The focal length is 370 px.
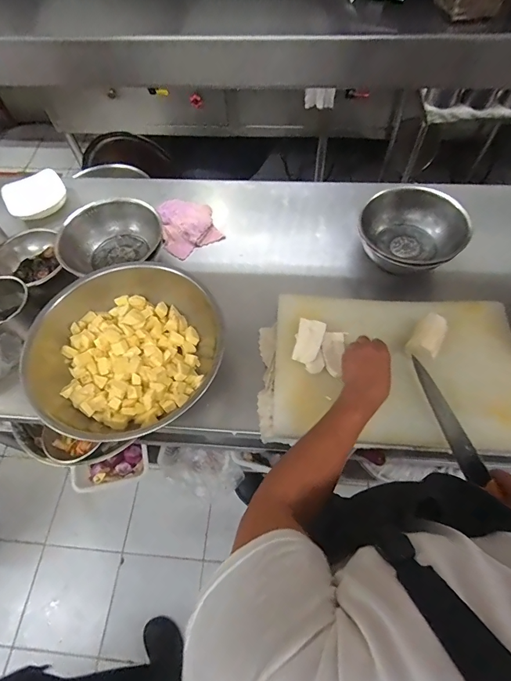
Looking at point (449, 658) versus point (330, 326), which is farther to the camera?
point (330, 326)

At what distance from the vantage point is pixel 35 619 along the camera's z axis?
4.269ft

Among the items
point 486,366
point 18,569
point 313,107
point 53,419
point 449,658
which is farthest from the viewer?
point 313,107

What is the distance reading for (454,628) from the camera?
198 millimetres

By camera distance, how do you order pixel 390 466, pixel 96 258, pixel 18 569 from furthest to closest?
pixel 18 569
pixel 390 466
pixel 96 258

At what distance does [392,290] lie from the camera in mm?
852

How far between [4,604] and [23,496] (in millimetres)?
356

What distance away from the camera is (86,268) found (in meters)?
0.832

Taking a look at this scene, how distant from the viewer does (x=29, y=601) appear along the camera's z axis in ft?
4.331

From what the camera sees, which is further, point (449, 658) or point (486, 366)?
point (486, 366)

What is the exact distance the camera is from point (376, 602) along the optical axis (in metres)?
0.217

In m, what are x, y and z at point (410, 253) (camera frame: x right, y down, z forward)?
(0.355, -0.200, 0.843)

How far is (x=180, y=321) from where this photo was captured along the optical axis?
762 millimetres

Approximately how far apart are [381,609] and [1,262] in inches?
37.65

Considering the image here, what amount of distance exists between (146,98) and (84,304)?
1.570 m

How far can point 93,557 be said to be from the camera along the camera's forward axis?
140.3 cm

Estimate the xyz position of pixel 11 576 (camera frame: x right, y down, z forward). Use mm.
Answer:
(-895, 867, 1348)

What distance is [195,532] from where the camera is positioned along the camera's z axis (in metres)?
1.491

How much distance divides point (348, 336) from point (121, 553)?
1260 mm

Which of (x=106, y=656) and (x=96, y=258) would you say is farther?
(x=106, y=656)

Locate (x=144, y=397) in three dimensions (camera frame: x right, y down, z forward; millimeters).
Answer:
(-203, 104, 676)

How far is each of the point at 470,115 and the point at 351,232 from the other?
78.9 cm

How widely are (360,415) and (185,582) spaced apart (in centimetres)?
116.9
